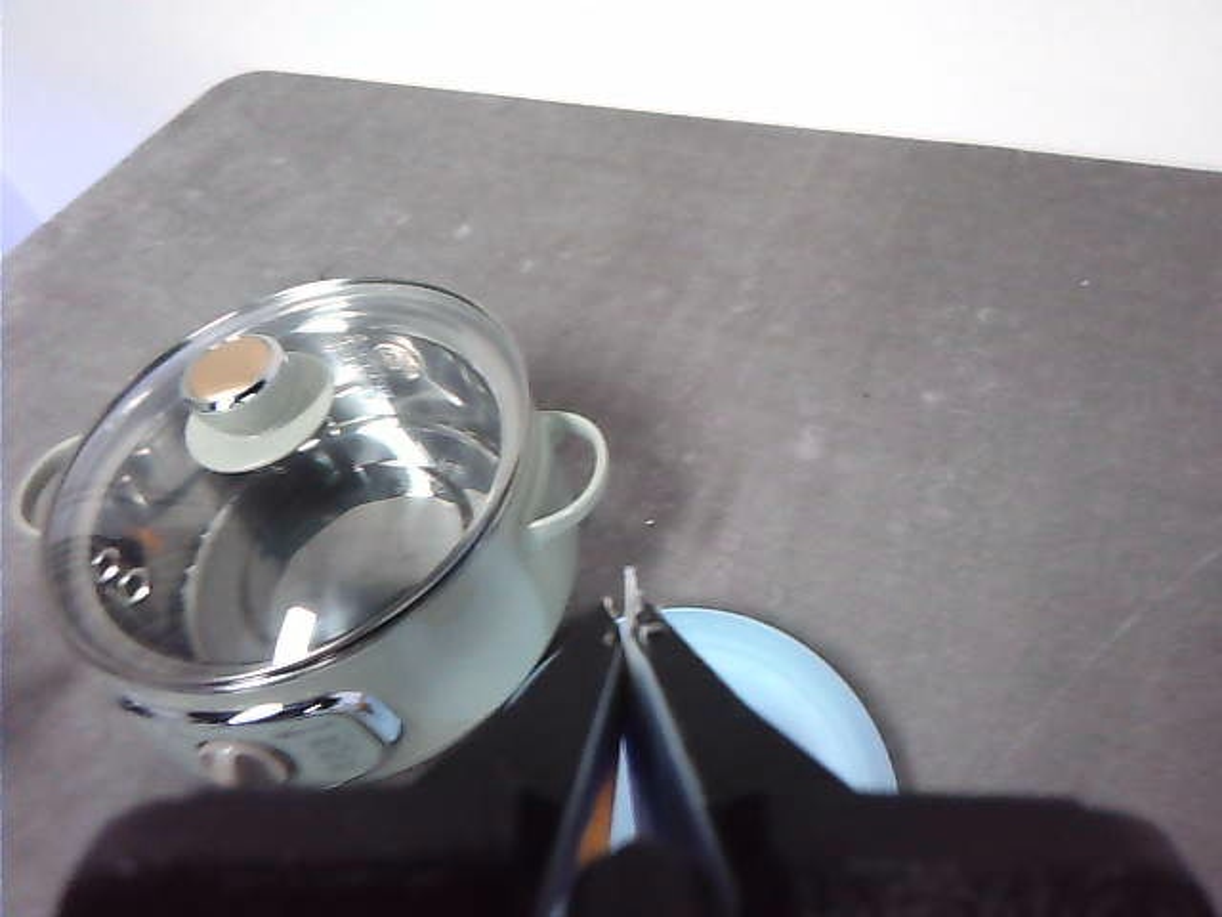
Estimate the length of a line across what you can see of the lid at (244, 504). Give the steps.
True span ≈ 23.0 cm
Endpoints: (65, 614), (511, 343)
Span in the image = √((511 - 65)² + (614 - 343)²) = 522 px
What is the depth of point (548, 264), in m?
0.68
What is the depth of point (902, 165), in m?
0.69
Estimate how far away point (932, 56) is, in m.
0.66
